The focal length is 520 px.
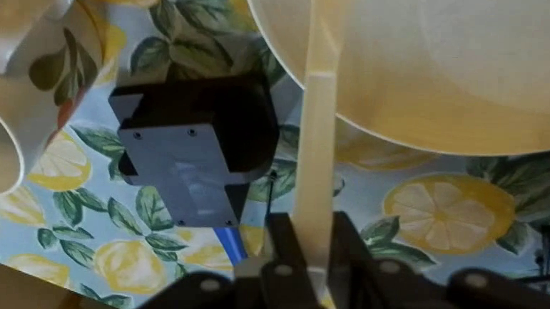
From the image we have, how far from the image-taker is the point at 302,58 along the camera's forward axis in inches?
10.17

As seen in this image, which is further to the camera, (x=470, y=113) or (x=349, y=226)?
(x=470, y=113)

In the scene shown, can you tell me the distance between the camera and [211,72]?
31.2cm

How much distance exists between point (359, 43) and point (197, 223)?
5.92 inches

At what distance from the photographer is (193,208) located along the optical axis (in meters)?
0.324

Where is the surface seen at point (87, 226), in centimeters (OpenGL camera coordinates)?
(-16.2, -6.2, -43.4)

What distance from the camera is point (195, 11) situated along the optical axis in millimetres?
288

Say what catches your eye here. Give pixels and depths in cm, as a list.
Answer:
- black block (191, 166): 29.9 cm
- cup (6, 87): 23.6 cm

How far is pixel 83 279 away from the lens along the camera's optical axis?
1.617 feet

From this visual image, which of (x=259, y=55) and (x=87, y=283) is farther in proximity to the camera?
(x=87, y=283)

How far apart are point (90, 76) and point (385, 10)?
171 mm

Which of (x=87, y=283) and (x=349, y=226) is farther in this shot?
(x=87, y=283)

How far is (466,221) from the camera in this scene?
0.354m

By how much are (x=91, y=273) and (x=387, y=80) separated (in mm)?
349

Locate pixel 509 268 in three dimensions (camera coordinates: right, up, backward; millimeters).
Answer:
(159, -78, -374)

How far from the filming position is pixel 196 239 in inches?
16.48

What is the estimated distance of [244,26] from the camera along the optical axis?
0.946ft

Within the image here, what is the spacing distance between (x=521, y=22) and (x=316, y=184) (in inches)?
5.80
